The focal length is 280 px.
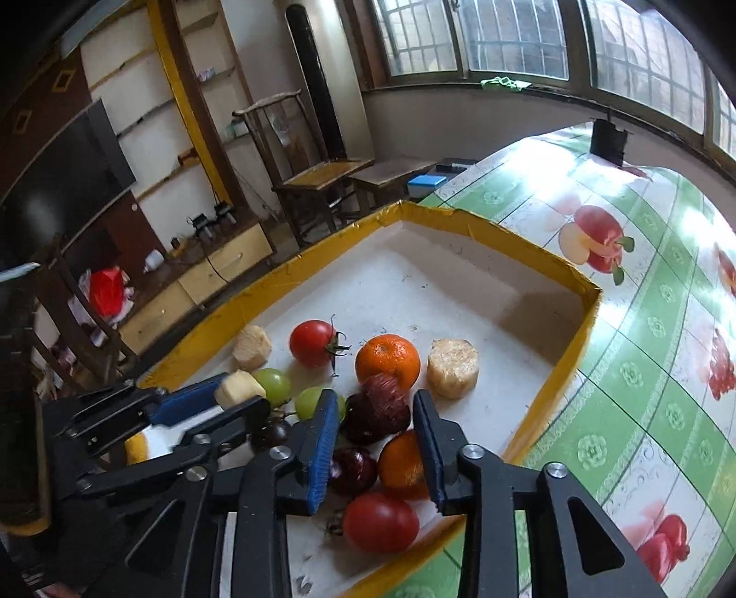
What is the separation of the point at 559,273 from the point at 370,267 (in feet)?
0.479

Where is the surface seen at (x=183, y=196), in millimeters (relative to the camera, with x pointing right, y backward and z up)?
(-1185, -1375, 830)

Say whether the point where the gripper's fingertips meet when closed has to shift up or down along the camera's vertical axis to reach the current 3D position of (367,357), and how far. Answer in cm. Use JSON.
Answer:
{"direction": "up", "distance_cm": 2.0}

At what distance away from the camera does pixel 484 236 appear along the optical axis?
18.8 cm

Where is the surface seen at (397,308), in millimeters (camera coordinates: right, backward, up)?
(20, -203, 13)

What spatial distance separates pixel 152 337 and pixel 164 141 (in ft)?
3.995

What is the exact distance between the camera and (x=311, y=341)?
0.168 metres

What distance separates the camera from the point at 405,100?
1.272m

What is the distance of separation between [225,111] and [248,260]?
3.299 feet

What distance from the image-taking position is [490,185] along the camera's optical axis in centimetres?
25.1

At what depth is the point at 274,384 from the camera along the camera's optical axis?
16.2cm

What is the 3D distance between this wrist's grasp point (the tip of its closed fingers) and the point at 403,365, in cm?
2.8

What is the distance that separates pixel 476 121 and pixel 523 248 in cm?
138.7

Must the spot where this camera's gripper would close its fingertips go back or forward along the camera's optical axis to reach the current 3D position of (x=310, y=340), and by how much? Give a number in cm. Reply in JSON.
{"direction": "forward", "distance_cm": 3.9}

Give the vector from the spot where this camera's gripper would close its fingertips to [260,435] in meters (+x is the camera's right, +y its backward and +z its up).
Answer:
(-0.062, -0.010, -0.023)

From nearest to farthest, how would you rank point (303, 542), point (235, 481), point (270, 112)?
1. point (235, 481)
2. point (303, 542)
3. point (270, 112)

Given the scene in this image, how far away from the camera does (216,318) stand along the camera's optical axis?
0.599 feet

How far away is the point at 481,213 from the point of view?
0.782 ft

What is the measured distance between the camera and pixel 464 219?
19.4 cm

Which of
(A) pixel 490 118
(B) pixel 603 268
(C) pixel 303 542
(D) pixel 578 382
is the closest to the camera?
(C) pixel 303 542

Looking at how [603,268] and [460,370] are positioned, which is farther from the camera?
[603,268]

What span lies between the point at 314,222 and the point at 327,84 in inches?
36.12

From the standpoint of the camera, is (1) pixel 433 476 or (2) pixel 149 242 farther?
(2) pixel 149 242

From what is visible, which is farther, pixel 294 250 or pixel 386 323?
pixel 294 250

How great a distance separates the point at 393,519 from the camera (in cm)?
9.8

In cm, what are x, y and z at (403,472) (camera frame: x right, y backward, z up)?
(1.4, -10.9, -6.2)

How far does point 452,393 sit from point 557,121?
130.7cm
